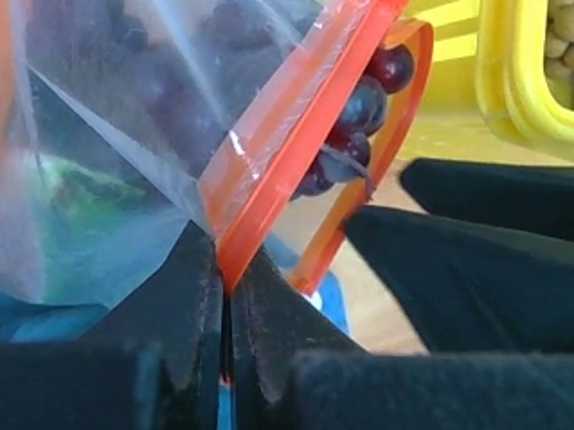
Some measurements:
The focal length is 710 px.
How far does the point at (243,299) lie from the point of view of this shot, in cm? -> Around 10.1 centimeters.
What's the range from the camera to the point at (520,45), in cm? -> It's about 24.5 centimeters away.
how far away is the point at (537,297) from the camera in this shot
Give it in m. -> It's roughly 0.199 meters from the lens.
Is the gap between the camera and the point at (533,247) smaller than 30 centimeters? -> yes
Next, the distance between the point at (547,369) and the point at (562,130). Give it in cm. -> My estimate is 23.6 centimeters.
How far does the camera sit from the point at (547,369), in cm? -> Looks like 3.7 centimeters.
